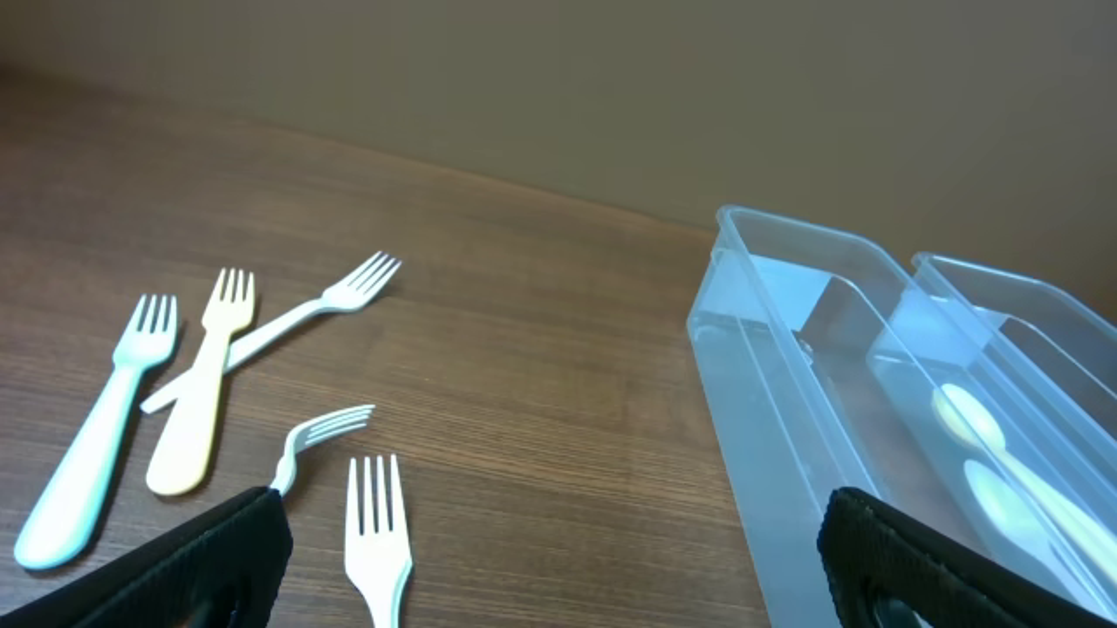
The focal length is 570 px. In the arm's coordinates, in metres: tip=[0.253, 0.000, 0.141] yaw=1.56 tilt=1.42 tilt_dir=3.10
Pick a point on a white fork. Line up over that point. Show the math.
White fork: at (60, 524)
Spot straight below the gripper: below the picture
Gap right in the picture ≈ -0.160 m
Gap up in the picture ≈ 0.070 m
Picture right, in the arm's axes = (cos(yaw), sin(yaw)) = (cos(1.56), sin(1.56)) = (0.011, 1.000)
Picture up, in the arm's axes = (-sin(yaw), cos(yaw)) = (-1.000, 0.011)
Move = gap right · picture right + gap up · picture up = -0.160 · (0.011, 1.000) + 0.070 · (-1.000, 0.011) = (-0.072, -0.159) m
New position = tip + move = (0.253, 0.000) + (-0.072, -0.159) = (0.181, -0.159) m
Distance to move = √((-0.072)² + (-0.159)²) = 0.175 m
Lined up already (within 0.02 m)? 0.175 ≥ 0.02, so no
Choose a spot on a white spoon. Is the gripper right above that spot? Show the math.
White spoon: at (1014, 520)
Spot straight below the gripper: below the picture
Gap right in the picture ≈ 0.311 m
Gap up in the picture ≈ 0.146 m
Picture right, in the arm's axes = (cos(yaw), sin(yaw)) = (cos(1.56), sin(1.56)) = (0.011, 1.000)
Picture up, in the arm's axes = (-sin(yaw), cos(yaw)) = (-1.000, 0.011)
Move = gap right · picture right + gap up · picture up = 0.311 · (0.011, 1.000) + 0.146 · (-1.000, 0.011) = (-0.143, 0.313) m
New position = tip + move = (0.253, 0.000) + (-0.143, 0.313) = (0.110, 0.313) m
Distance to move = √((-0.143)² + 0.313²) = 0.344 m
Lined up (within 0.02 m)? 0.344 ≥ 0.02, so no
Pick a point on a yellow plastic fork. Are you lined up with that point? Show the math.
Yellow plastic fork: at (180, 461)
Spot straight below the gripper: below the picture
Gap right in the picture ≈ -0.135 m
Gap up in the picture ≈ 0.107 m
Picture right, in the arm's axes = (cos(yaw), sin(yaw)) = (cos(1.56), sin(1.56)) = (0.011, 1.000)
Picture up, in the arm's axes = (-sin(yaw), cos(yaw)) = (-1.000, 0.011)
Move = gap right · picture right + gap up · picture up = -0.135 · (0.011, 1.000) + 0.107 · (-1.000, 0.011) = (-0.108, -0.134) m
New position = tip + move = (0.253, 0.000) + (-0.108, -0.134) = (0.145, -0.134) m
Distance to move = √((-0.108)² + (-0.134)²) = 0.172 m
Lined up (within 0.02 m)? 0.172 ≥ 0.02, so no
